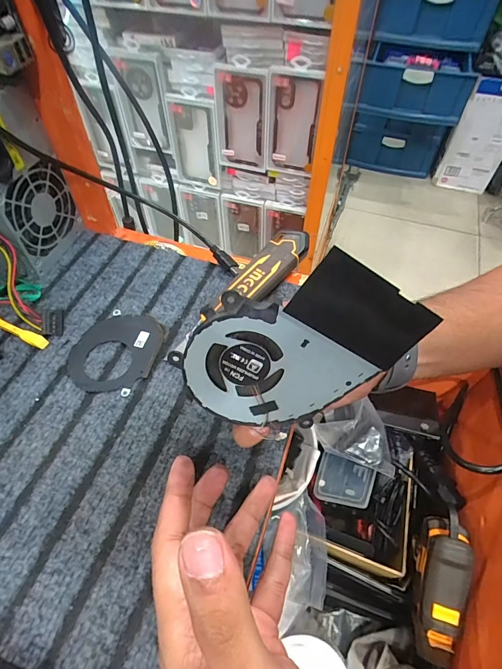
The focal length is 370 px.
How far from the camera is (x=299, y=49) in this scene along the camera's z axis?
628 millimetres

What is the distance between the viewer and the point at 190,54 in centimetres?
67.0

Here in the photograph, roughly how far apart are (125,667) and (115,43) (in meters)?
0.906

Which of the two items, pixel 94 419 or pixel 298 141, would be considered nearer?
pixel 94 419

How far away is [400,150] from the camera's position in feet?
6.078

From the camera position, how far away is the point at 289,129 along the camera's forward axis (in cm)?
72.4

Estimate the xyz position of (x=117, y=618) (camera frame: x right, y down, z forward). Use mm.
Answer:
(-79, 169, 222)

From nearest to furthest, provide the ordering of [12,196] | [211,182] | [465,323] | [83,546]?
[83,546] → [465,323] → [12,196] → [211,182]

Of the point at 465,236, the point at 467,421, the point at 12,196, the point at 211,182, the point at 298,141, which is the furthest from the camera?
the point at 465,236

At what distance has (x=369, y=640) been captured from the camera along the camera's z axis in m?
0.344

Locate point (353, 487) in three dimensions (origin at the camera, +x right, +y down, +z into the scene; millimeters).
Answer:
(99, 148, 361)

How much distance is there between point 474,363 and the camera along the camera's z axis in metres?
0.289

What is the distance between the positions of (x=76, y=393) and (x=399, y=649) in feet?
1.189

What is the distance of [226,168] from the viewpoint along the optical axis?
854 millimetres

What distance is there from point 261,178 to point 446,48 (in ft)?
3.769

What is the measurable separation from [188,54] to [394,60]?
3.778ft

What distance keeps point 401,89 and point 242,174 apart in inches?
39.29

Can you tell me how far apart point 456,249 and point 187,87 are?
135.7 centimetres

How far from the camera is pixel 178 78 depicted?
719 mm

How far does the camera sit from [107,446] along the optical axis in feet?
0.924

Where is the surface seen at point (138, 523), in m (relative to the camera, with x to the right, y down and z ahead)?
(-0.076, 0.127, 0.252)

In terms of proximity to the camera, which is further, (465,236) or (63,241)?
(465,236)
